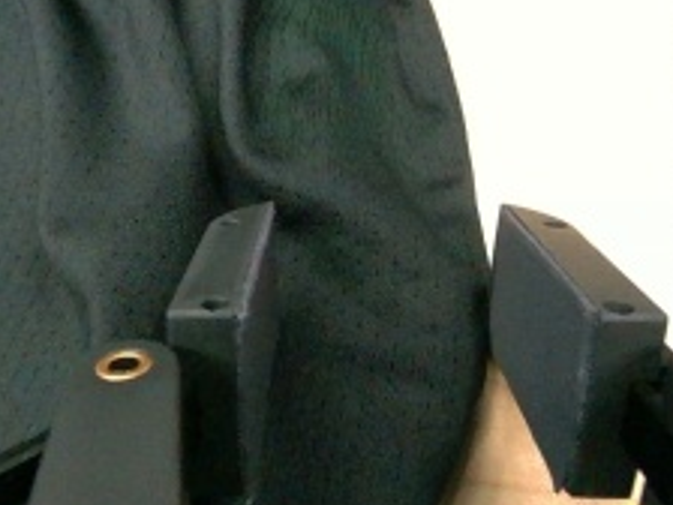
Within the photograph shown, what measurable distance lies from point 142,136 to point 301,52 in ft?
0.130

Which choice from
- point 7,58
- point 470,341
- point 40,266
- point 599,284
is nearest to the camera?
point 599,284

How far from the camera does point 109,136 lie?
13.7 centimetres

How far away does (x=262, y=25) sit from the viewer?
15.0 cm

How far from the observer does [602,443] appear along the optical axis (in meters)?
0.077

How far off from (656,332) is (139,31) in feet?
0.425

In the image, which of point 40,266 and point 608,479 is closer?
point 608,479

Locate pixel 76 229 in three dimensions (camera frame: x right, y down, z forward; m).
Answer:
(-0.050, -0.004, 0.123)

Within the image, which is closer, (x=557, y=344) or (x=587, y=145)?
(x=557, y=344)

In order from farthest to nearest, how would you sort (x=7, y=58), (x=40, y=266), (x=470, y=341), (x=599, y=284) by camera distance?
(x=7, y=58) > (x=40, y=266) > (x=470, y=341) > (x=599, y=284)

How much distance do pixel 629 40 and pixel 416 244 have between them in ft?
0.237

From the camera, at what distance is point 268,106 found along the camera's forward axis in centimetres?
13.7

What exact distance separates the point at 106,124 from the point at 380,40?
63 millimetres

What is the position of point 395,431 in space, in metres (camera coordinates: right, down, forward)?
(0.009, 0.027, 0.100)

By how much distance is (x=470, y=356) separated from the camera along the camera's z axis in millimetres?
105

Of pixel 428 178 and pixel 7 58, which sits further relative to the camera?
pixel 7 58

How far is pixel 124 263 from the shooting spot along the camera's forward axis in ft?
0.390

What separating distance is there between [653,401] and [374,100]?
84mm

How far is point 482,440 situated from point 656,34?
3.92 inches

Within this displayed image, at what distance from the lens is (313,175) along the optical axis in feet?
0.402

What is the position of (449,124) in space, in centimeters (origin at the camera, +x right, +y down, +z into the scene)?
(2.1, -2.5, 12.5)

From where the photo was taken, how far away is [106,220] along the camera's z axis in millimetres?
124

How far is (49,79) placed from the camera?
14.3cm
